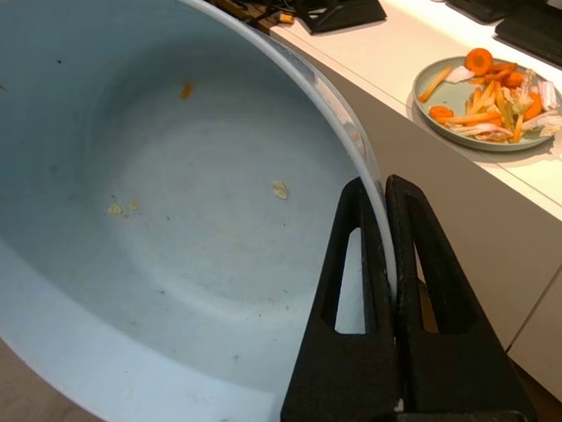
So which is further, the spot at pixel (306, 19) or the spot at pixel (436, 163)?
spot at pixel (306, 19)
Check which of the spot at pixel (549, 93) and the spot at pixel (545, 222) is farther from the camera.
spot at pixel (549, 93)
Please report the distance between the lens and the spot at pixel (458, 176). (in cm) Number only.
56.8
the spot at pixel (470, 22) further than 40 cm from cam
yes
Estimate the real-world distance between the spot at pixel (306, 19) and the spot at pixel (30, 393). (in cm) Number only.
77.6
